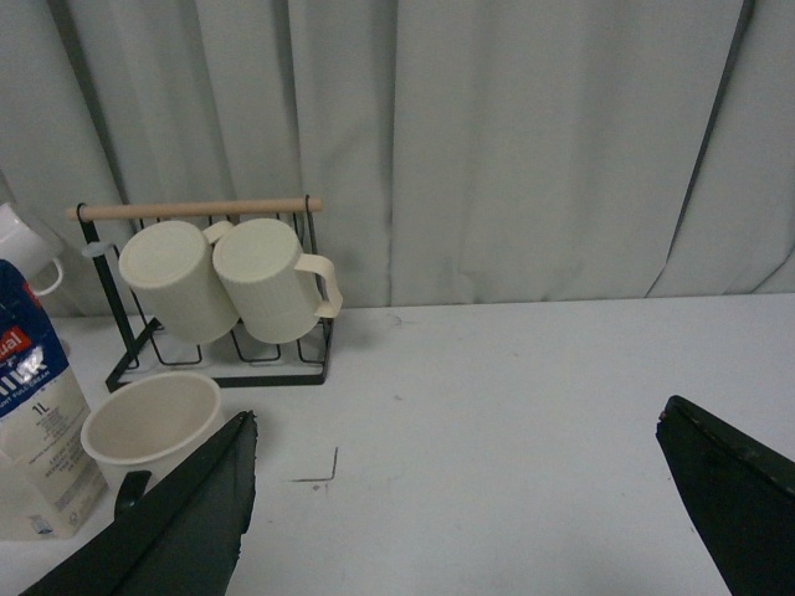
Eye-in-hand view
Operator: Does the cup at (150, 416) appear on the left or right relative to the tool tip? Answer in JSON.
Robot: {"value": "left"}
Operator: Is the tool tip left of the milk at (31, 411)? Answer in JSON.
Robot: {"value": false}
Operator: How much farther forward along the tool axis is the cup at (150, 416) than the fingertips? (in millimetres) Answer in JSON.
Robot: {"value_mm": 220}
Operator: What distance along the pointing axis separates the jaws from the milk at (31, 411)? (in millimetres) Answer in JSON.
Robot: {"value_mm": 164}
